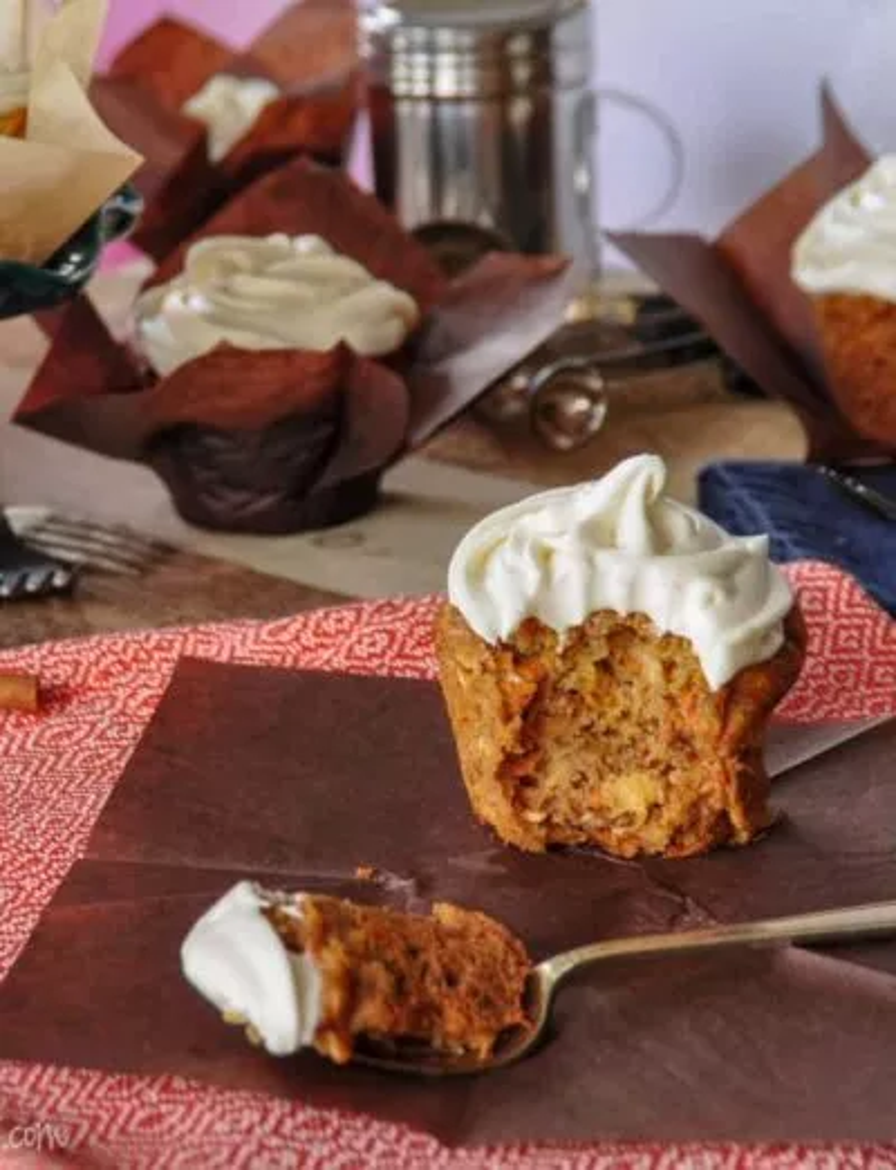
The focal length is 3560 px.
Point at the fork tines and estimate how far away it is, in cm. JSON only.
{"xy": [90, 543], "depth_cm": 81.6}
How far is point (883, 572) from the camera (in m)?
0.76
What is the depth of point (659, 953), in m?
0.60
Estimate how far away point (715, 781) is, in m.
0.63
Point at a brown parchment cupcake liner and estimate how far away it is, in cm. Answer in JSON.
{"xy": [771, 296], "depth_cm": 87.9}
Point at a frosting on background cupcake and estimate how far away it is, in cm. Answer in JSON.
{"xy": [269, 301], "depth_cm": 81.0}
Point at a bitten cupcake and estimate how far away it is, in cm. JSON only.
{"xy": [617, 671], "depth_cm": 63.4}
